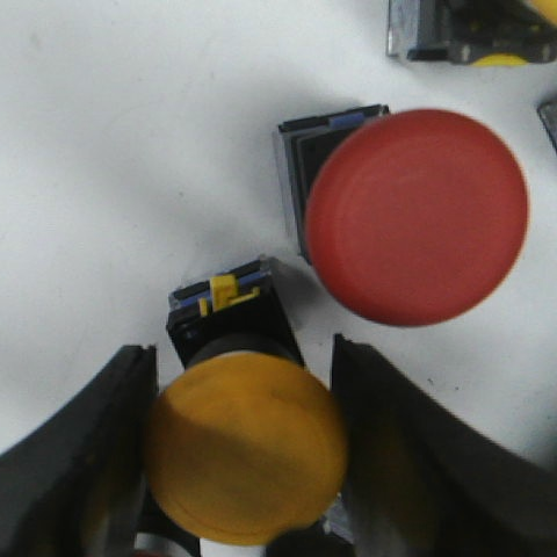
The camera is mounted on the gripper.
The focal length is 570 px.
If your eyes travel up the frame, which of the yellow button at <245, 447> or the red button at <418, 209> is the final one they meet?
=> the red button
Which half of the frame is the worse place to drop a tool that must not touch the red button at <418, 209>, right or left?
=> right
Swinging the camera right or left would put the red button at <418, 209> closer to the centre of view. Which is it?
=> right
